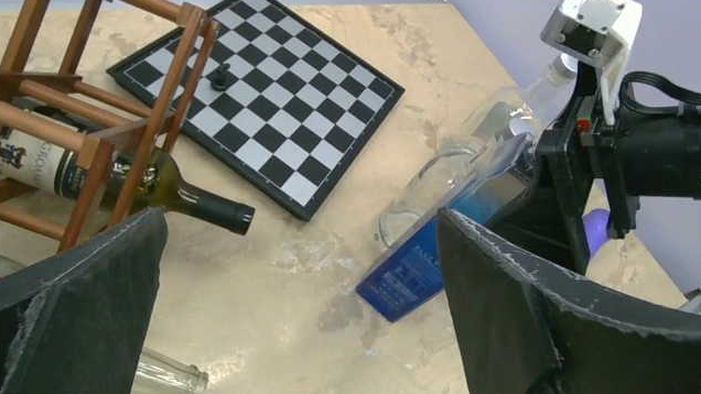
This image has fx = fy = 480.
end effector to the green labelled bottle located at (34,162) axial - 177 mm
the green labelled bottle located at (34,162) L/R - left
